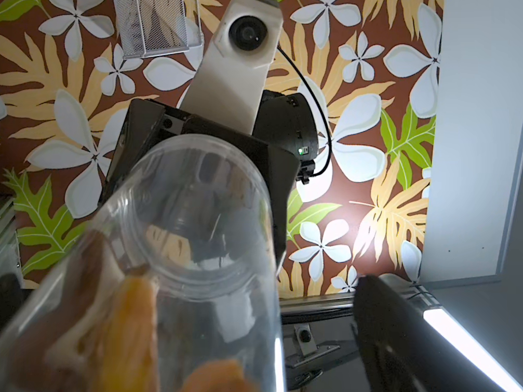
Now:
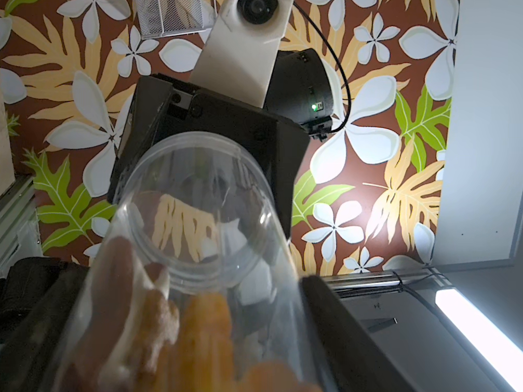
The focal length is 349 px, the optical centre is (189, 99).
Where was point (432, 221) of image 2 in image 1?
[419, 239]
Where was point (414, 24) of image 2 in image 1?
[398, 42]
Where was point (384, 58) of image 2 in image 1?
[369, 76]
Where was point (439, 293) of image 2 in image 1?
[426, 312]
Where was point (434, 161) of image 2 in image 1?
[420, 178]
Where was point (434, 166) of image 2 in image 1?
[420, 183]
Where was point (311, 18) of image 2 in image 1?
[296, 37]
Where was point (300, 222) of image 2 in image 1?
[288, 242]
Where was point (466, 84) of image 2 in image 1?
[450, 102]
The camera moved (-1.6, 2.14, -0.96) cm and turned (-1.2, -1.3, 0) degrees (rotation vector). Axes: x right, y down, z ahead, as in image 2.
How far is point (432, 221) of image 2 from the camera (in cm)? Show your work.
Same point in image 1: (419, 239)
Lens distortion: small, but non-square pixels can throw off triangulation
Estimated depth ~ 83.2 cm
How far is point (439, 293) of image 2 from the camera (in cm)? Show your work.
Same point in image 1: (426, 312)
Lens distortion: small, but non-square pixels can throw off triangulation
Estimated depth ~ 77.0 cm
